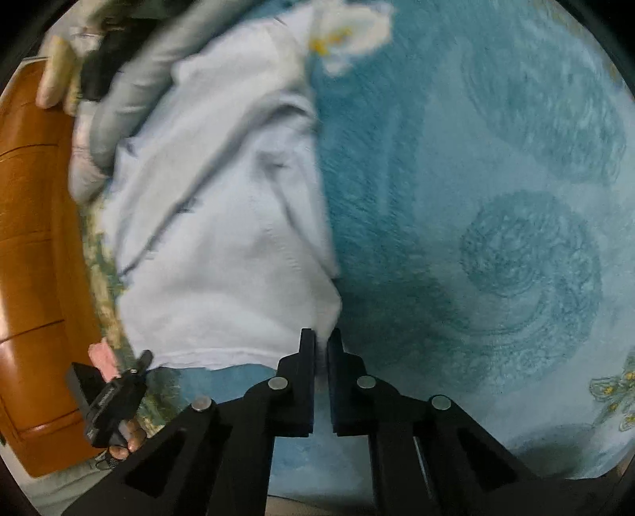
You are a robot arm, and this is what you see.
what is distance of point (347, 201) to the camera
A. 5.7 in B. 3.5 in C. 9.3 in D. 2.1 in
A. 5.7 in
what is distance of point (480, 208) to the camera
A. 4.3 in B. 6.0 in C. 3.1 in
A. 4.3 in
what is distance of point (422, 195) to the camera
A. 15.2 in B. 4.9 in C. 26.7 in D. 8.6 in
B. 4.9 in
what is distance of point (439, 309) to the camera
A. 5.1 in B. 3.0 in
A. 5.1 in
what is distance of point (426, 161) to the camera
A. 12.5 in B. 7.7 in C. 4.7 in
C. 4.7 in
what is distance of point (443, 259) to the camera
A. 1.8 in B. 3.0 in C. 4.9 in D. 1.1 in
C. 4.9 in
